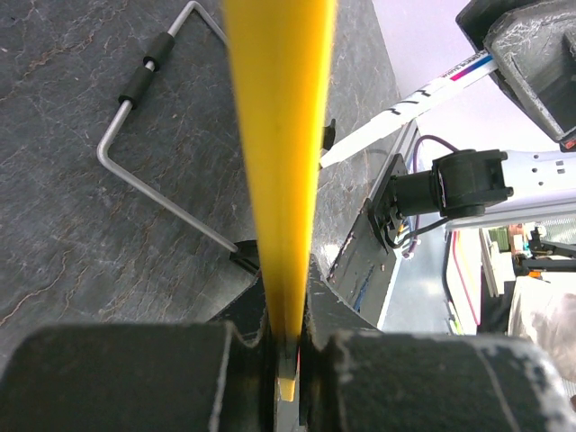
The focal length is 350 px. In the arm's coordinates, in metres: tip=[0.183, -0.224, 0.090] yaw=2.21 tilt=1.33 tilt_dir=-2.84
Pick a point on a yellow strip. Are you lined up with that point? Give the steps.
Yellow strip: pixel (281, 40)
Going straight down, the gripper lands at: (163, 278)
Error right in the image ~ -0.094 m (measured in the arm's xy plane; from this camera angle, the point appears right of the landing spot)
Error up in the image ~ 0.004 m
Image right, in the arm's axes = (cos(yaw), sin(yaw)) = (cos(2.21), sin(2.21)) = (-0.597, 0.803)
Image up, in the arm's axes = (-sin(yaw), cos(yaw)) = (-0.803, -0.597)
Move = error right * image right + error up * image up = -0.094 * (-0.597, 0.803) + 0.004 * (-0.803, -0.597) = (0.053, -0.078) m
Target = tip + move = (0.183, -0.224) + (0.053, -0.078) = (0.236, -0.302) m
Length of the move = sqrt(0.053**2 + (-0.078)**2) = 0.094 m
Lined up (within 0.02 m)? 0.094 >= 0.02, so no
